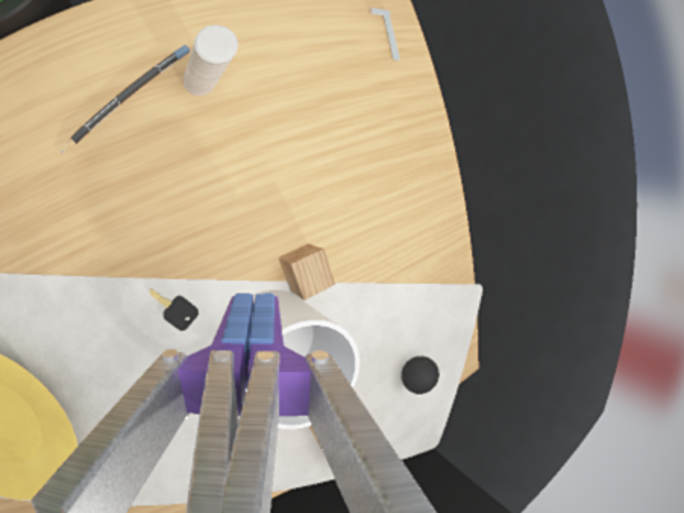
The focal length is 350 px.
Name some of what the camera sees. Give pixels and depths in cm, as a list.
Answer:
- ball (420, 375): 34.4 cm
- cylinder (210, 59): 16.3 cm
- pencil (125, 96): 19.5 cm
- block (307, 270): 26.4 cm
- hex key (389, 31): 29.4 cm

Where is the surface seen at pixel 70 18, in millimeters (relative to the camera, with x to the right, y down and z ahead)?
(-192, -184, 163)

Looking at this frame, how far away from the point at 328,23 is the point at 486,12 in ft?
5.718

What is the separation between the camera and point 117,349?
0.741 ft

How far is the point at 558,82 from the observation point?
1843 millimetres

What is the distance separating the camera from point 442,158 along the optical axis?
0.355m

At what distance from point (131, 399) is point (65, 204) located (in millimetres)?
204

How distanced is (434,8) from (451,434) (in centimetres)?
218.3

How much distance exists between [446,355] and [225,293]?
11.21 inches

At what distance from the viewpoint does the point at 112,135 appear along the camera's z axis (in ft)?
0.661

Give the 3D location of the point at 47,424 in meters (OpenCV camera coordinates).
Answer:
(-0.236, 0.139, 0.191)

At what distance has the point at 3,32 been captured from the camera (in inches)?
5.30

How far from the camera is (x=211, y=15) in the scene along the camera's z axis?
218 millimetres

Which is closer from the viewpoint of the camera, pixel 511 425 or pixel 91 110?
pixel 91 110

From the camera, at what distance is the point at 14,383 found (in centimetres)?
17.4

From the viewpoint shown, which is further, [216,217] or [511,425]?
[511,425]

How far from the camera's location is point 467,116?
1422 millimetres
